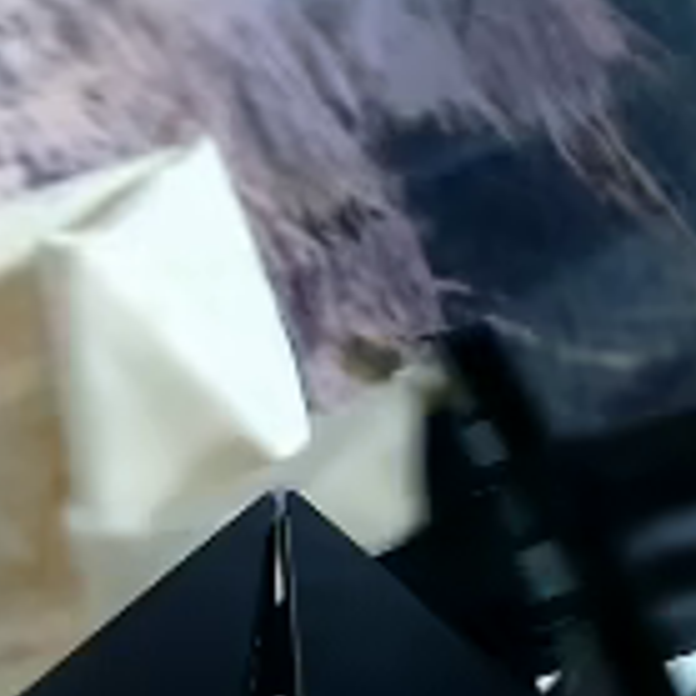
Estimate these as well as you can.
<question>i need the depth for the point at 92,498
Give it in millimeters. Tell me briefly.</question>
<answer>Approximately 500 millimetres.</answer>
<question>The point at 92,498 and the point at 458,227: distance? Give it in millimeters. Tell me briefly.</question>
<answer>Approximately 273 millimetres.</answer>
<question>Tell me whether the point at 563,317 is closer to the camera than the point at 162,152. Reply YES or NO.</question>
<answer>NO.</answer>
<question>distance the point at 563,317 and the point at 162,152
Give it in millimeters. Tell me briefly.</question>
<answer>About 300 millimetres, straight-line.</answer>
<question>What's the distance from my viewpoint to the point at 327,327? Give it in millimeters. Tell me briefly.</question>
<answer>That's 601 millimetres.</answer>
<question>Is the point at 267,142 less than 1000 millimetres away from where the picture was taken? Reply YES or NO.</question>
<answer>YES.</answer>
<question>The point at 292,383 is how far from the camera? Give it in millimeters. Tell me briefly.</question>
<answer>Somewhere near 574 millimetres.</answer>
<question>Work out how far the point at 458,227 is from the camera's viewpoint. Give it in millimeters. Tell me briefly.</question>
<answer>About 672 millimetres.</answer>
